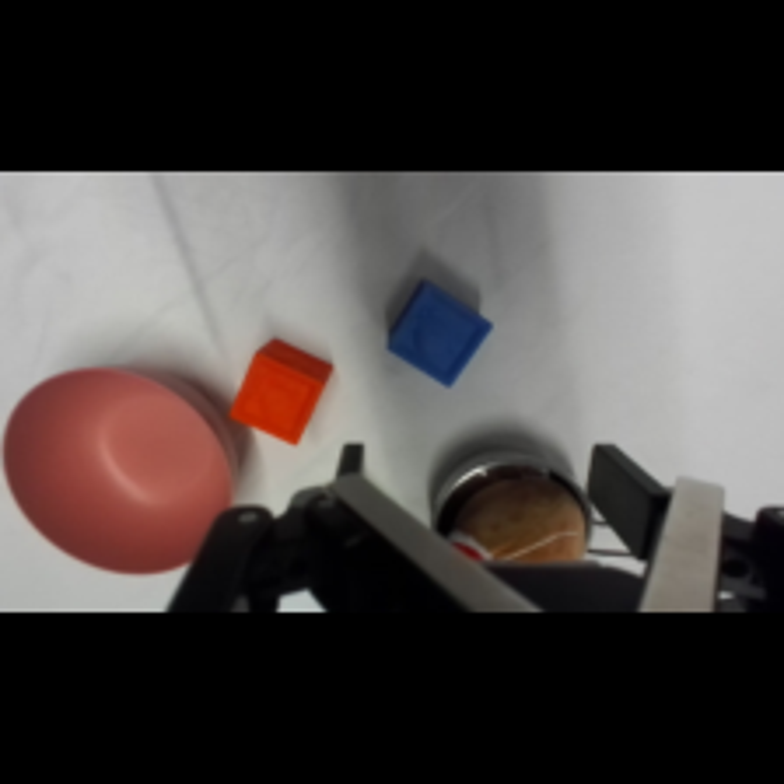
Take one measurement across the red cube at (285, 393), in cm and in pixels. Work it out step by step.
Physical span ~ 5.5 cm
Edge pixels: (245, 372), (313, 407)
Span in the image = sqrt((313 - 245)**2 + (407 - 372)**2) = 76 px
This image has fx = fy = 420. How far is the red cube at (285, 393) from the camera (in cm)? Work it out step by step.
Distance = focal length * physical span / span in the image = 420 * 5.5 / 76 = 30.4 cm
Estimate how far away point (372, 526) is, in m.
0.092
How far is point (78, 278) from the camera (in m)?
0.335
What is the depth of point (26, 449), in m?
0.325
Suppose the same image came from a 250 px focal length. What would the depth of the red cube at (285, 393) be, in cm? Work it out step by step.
Distance = focal length * physical span / span in the image = 250 * 5.5 / 76 = 18.1 cm
